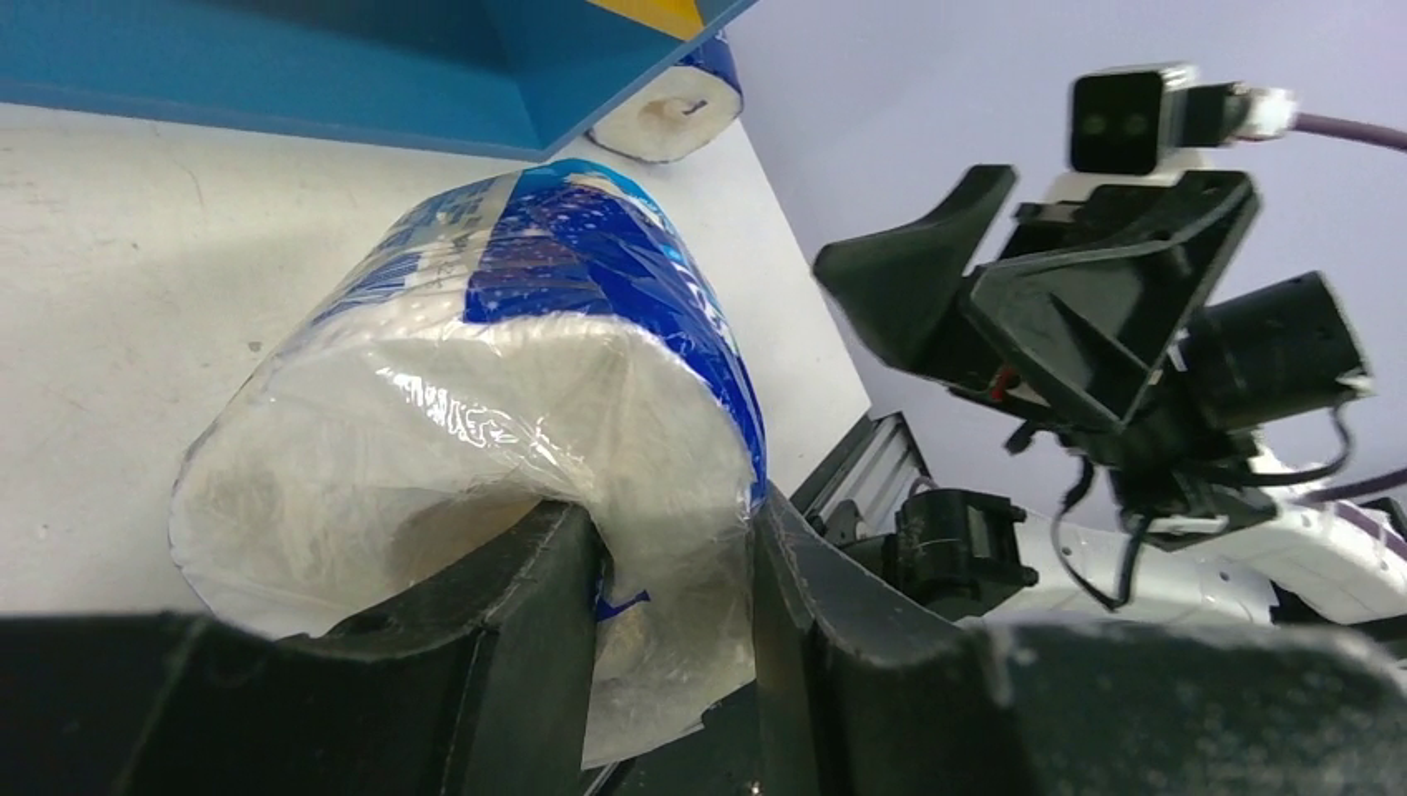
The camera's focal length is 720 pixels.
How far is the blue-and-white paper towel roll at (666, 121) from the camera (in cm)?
51.6
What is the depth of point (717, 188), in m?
0.657
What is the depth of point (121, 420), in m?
0.242
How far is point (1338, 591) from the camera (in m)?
0.433
